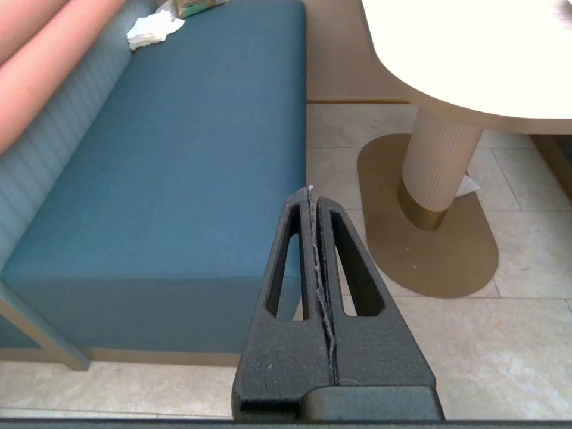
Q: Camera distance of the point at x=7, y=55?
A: 56 cm
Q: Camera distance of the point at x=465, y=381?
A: 94 cm
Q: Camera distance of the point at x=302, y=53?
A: 112 cm
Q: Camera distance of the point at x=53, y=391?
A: 92 cm
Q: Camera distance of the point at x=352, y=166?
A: 147 cm
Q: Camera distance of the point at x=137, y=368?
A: 95 cm
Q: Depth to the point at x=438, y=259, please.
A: 118 cm
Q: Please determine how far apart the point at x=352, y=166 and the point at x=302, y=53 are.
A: 49 cm
